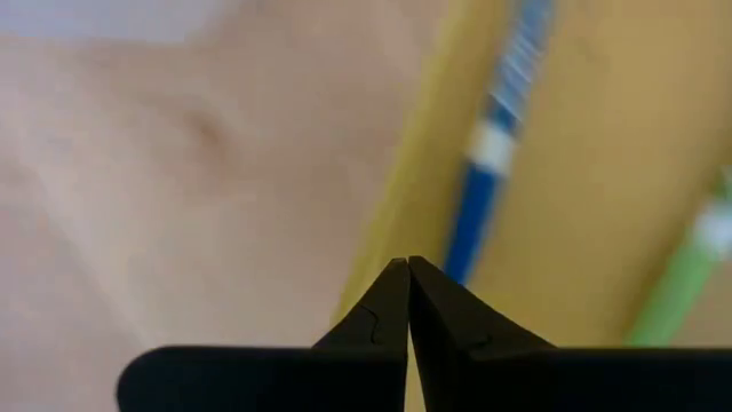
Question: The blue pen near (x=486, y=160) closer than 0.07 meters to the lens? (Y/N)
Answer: N

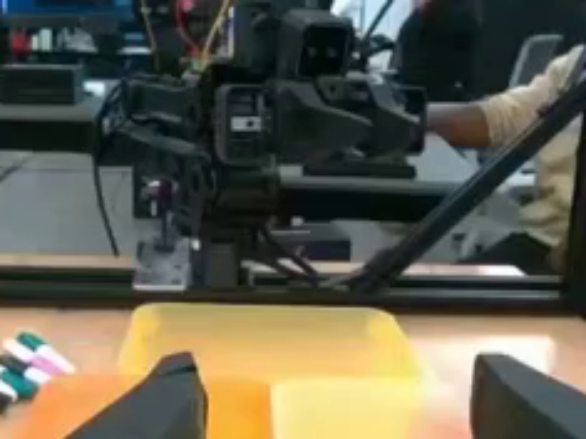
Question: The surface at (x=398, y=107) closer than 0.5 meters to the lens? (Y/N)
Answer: N

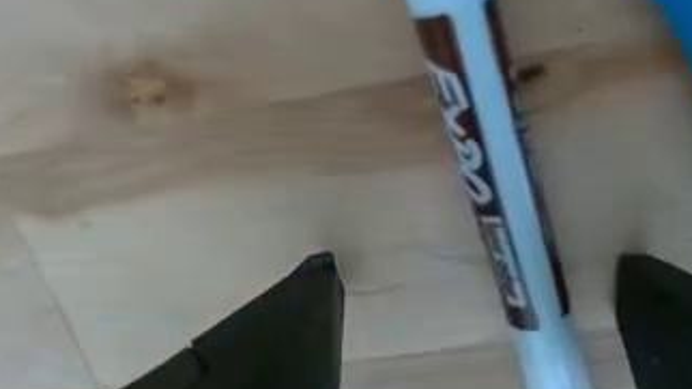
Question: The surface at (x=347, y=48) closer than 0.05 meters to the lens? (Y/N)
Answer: N

